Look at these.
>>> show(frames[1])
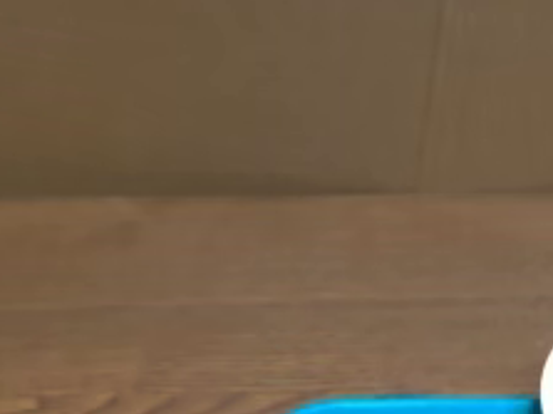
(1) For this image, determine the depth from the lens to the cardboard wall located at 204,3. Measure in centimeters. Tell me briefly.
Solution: Estimated at 57.1 centimeters.
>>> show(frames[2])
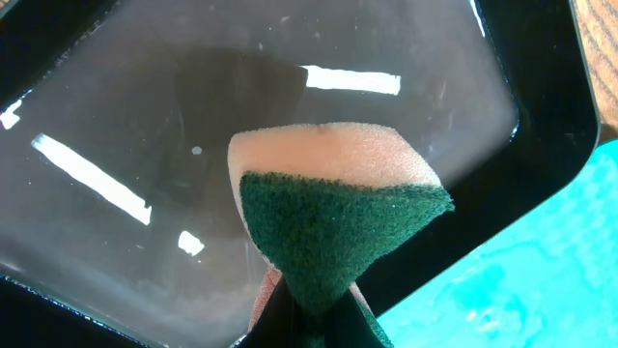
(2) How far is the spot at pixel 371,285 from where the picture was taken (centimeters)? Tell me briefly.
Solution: Roughly 18.3 centimeters.
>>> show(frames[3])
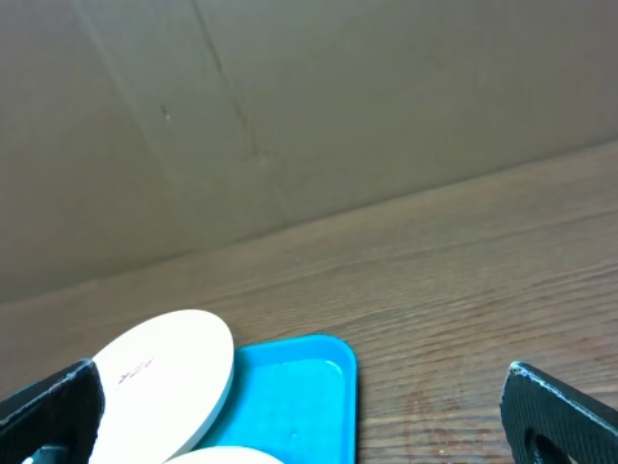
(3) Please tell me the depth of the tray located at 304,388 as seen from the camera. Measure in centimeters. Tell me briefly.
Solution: About 34.7 centimeters from the camera.
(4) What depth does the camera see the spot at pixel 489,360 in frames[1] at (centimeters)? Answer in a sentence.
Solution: The spot at pixel 489,360 in frames[1] sits about 42.4 centimeters away.
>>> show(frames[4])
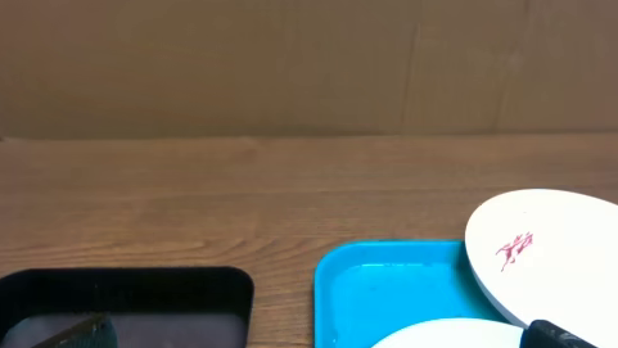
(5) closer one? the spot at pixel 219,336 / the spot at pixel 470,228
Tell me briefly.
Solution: Should be the spot at pixel 219,336.
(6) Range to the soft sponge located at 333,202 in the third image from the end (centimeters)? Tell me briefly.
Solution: Approximately 6.6 centimeters.
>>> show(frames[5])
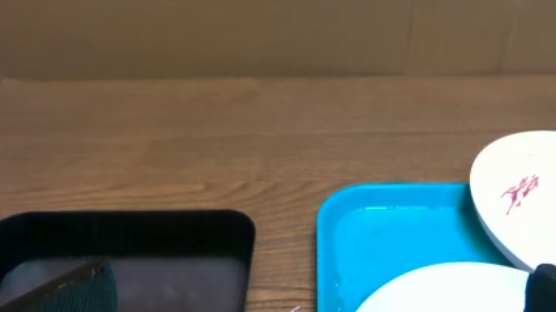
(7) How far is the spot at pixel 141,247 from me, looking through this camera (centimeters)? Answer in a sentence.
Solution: The depth is 32.7 centimeters.
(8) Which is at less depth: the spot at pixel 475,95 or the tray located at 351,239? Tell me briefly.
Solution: Going with the tray located at 351,239.
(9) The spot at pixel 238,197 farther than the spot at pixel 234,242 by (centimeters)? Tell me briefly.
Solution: Looks like 7.1 centimeters.
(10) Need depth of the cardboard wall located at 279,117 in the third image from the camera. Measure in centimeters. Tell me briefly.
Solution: 57.3 centimeters from the camera.
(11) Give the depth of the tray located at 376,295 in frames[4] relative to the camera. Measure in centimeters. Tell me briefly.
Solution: Close to 32.8 centimeters.
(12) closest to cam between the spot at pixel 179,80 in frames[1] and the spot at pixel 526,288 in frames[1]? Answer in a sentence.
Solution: The spot at pixel 526,288 in frames[1] is nearer.
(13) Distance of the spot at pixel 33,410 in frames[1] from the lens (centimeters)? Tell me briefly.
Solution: Maybe 37.9 centimeters.
